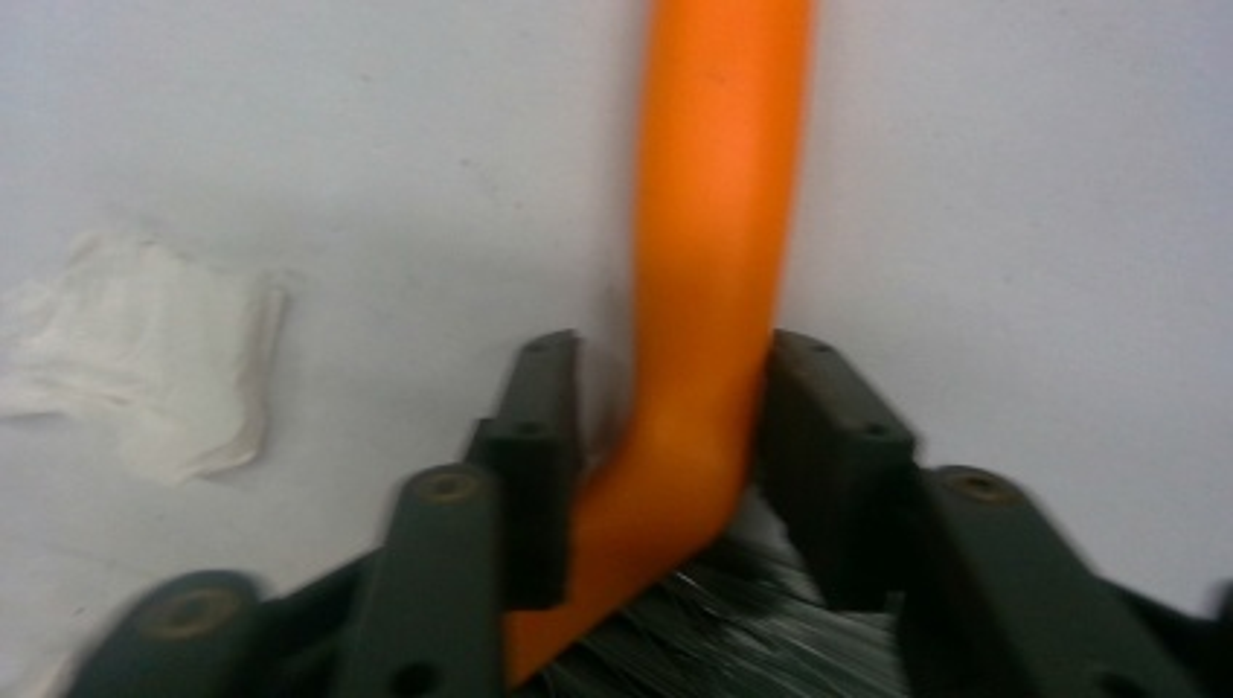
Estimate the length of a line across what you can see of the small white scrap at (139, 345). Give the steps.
Physical span: about 3.4 cm
Opposite edges: (112, 436), (169, 249)
Span in pixels = sqrt((169 - 112)^2 + (436 - 249)^2) = 195 px
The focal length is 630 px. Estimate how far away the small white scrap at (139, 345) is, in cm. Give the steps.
Depth = focal length * physical span / span in pixels = 630 * 3.4 / 195 = 11.0 cm
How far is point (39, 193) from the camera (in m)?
0.107
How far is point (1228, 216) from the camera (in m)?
0.106
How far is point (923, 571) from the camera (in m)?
0.063
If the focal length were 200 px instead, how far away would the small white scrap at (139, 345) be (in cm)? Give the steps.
Depth = focal length * physical span / span in pixels = 200 * 3.4 / 195 = 3.5 cm
